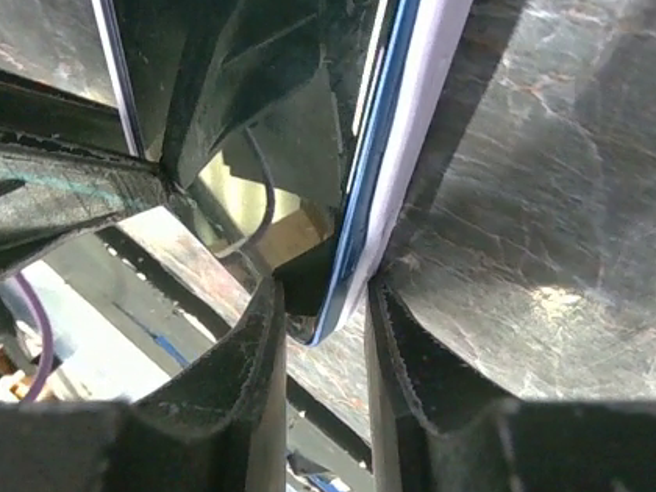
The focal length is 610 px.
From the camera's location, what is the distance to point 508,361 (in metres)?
0.129

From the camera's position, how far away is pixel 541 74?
76mm

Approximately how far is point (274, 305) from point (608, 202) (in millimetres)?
64

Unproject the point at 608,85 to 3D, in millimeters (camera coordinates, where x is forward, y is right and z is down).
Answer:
(71, 34, -19)

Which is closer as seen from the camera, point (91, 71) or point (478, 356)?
point (478, 356)

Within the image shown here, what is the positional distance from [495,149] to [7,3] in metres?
0.151

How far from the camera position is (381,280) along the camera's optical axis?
134 millimetres

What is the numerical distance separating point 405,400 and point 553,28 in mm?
48

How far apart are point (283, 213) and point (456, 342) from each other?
48 millimetres

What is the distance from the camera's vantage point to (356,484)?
27.9cm

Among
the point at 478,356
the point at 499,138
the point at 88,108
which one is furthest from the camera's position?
the point at 88,108

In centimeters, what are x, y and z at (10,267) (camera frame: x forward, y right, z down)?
(15.8, -8.1, 0.5)

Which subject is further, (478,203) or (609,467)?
(478,203)

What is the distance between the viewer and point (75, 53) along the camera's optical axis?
0.162 m

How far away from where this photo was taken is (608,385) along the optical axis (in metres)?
0.112

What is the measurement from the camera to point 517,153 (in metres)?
0.088

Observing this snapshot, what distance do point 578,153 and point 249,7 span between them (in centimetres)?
5.7

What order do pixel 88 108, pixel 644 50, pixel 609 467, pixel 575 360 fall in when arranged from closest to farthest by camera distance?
pixel 609 467 → pixel 644 50 → pixel 575 360 → pixel 88 108

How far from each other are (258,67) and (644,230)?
6.8cm

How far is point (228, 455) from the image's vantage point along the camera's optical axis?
4.8cm

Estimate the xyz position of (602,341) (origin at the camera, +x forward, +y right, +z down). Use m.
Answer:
(0.105, 0.047, 0.016)

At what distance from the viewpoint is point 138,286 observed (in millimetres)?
290

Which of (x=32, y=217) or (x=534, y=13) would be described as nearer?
(x=534, y=13)
